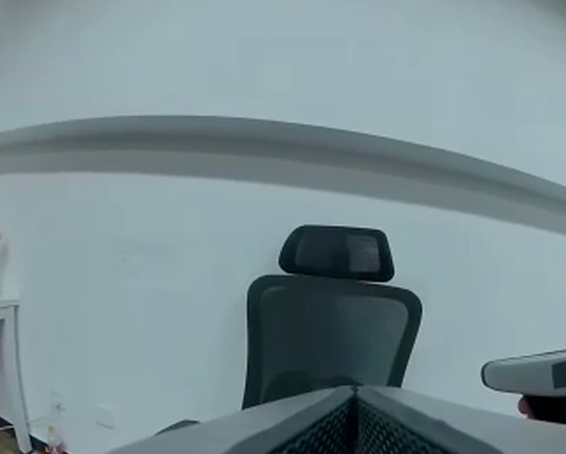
Question: 200 centimeters: is pixel (188,225) farther than that from the camera? Return JSON.
Answer: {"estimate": false}

Question: Can you tell how far pixel (489,228) is from the camera? Answer in centimeters. No need to be exact. Return JSON.
Answer: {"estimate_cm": 84}

Question: Depth estimate for pixel (268,237), please. Answer in centimeters. No need to be exact. Return JSON.
Answer: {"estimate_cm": 91}

